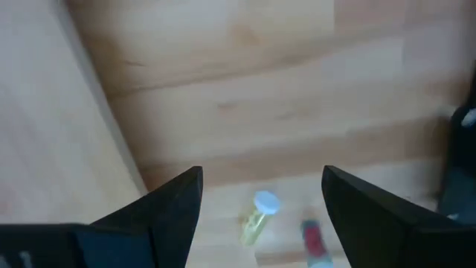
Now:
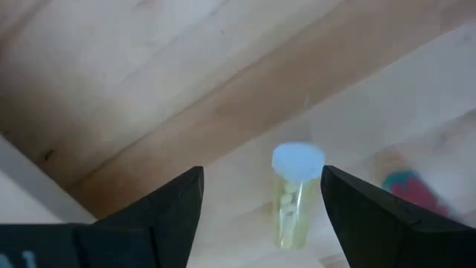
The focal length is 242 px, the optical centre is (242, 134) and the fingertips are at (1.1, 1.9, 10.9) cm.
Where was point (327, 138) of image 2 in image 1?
[283, 195]
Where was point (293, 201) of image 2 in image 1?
[254, 219]
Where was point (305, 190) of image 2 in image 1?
[264, 218]
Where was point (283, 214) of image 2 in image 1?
[247, 225]
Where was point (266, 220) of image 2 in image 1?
[236, 225]
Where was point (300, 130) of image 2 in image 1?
[271, 187]
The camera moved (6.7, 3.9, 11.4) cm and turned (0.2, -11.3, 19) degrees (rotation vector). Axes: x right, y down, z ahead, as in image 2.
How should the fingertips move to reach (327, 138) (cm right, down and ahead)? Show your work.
Same point in image 1: (283, 195)
Lens distortion: small
With the camera's turn undone = (283, 195) rotated by (-0.2, 11.3, -19) degrees = (353, 174)
Parallax in y = 174 − 138 = 36 px
Pixels from centre = 174 − 134 = 40 px
Depth = (focal length × move down − pixels from centre × move ahead) ÷ parallax = (242 × 3.9 − 40 × 11.4) ÷ 36 = (943.8 − 456) ÷ 36 = 487.8 ÷ 36 = 13.6 cm
Right of the camera = (x − centre x) × depth ÷ focal length = (327 − 242) × 13.6 ÷ 242 = 4.8 cm
Down from the camera = (y − centre y) × depth ÷ focal length = (138 − 134) × 13.6 ÷ 242 = 0.2 cm
Offset = (right, down, depth) − fingertips = (4.8, 0.2, 13.6) − (1.1, 1.9, 10.9) = (3.7, -1.7, 2.7) cm
Between the fingers? no
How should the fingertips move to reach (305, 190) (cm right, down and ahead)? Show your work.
Same point in image 1: (264, 218)
Lens distortion: small
With the camera's turn undone = (264, 218) rotated by (-0.2, 11.3, -19) degrees = (341, 203)
Parallax in x = 341 − 305 = 36 px
Pixels from centre = 341 − 242 = 99 px
Depth = (focal length × move right − pixels from centre × move ahead) ÷ parallax = (242 × 6.7 − 99 × 11.4) ÷ 36 = (1621.4 − 1128.6) ÷ 36 = 492.8 ÷ 36 = 13.7 cm
Right of the camera = (x − centre x) × depth ÷ focal length = (305 − 242) × 13.7 ÷ 242 = 3.6 cm
Down from the camera = (y − centre y) × depth ÷ focal length = (190 − 134) × 13.7 ÷ 242 = 3.2 cm
Offset = (right, down, depth) − fingertips = (3.6, 3.2, 13.7) − (1.1, 1.9, 10.9) = (2.5, 1.3, 2.8) cm
Between the fingers? no
